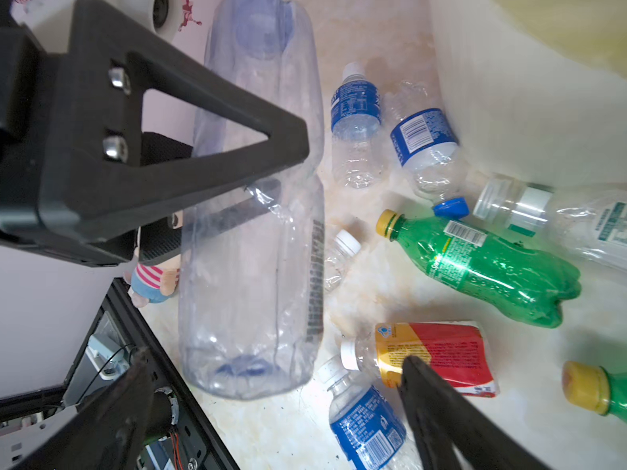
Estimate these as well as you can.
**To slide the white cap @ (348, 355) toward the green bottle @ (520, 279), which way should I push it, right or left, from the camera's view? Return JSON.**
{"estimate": "right"}

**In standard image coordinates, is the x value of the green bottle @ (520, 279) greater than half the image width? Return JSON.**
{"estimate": "yes"}

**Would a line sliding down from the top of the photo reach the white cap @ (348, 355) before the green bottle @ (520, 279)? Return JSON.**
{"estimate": "no"}

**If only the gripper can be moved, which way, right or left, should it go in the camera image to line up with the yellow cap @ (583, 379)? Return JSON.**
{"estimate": "right"}

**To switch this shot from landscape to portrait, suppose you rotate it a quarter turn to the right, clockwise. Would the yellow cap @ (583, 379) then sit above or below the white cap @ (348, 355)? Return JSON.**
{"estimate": "below"}

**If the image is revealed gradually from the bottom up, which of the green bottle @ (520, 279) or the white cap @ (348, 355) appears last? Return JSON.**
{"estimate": "the green bottle"}

